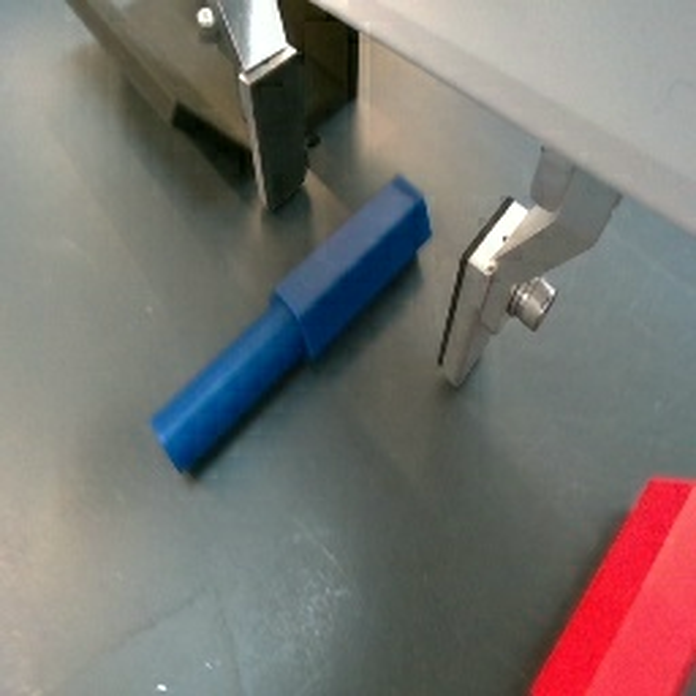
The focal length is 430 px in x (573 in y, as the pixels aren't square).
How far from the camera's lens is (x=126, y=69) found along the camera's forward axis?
149mm

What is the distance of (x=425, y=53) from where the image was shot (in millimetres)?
74

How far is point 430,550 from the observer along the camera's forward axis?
0.12 metres

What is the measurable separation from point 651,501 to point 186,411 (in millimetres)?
123

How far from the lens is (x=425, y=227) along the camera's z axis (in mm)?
146

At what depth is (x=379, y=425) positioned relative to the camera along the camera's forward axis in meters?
0.13

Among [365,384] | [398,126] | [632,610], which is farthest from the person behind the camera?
[398,126]

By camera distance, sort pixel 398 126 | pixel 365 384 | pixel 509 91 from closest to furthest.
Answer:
pixel 509 91
pixel 365 384
pixel 398 126

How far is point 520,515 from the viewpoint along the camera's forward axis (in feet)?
0.39

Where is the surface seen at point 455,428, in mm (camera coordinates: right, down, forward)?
(35, 19, 130)

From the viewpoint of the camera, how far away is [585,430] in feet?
0.42

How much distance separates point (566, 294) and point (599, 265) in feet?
0.06

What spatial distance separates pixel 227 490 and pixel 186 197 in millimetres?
96

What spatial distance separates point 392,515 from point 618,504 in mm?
65

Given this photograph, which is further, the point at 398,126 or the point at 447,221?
the point at 398,126

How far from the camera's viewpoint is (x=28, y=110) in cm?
19.8

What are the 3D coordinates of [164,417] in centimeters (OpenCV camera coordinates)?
(-4.8, 1.4, 11.6)

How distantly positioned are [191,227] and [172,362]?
0.153 ft

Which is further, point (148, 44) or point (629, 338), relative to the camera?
point (148, 44)

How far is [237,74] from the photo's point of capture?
150mm

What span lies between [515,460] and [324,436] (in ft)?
0.19

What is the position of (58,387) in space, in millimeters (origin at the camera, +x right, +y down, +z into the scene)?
(-93, 10, 139)

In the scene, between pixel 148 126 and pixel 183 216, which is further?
pixel 148 126
